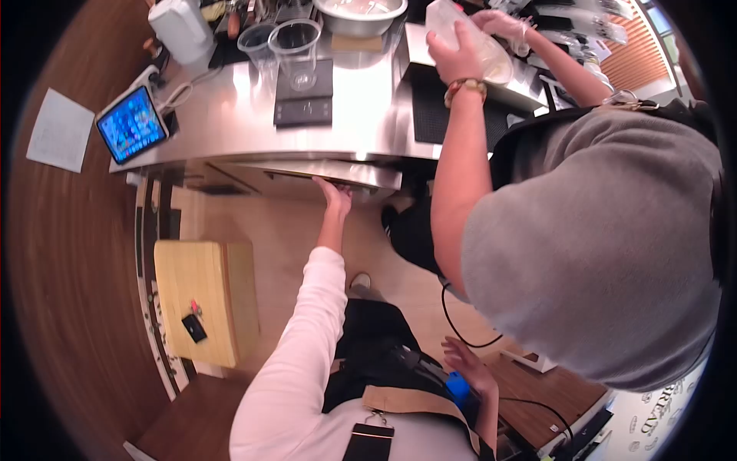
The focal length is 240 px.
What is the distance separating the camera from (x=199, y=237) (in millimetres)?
1130

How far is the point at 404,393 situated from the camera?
0.23 m

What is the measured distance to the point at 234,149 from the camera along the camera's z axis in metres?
1.05

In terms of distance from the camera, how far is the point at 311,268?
1.248 ft

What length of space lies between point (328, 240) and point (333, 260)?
6.3 centimetres

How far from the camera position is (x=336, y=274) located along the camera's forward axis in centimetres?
39.1

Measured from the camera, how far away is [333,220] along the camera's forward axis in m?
0.50

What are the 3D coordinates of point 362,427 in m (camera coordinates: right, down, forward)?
(-0.006, 0.200, 0.176)

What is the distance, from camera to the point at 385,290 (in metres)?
1.23

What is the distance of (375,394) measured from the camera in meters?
0.23

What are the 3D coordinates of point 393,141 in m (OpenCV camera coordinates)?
(0.077, -0.269, 0.691)

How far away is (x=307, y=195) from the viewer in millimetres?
1082

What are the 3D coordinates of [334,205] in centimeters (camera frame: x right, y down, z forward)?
(-7.5, -5.1, 52.3)
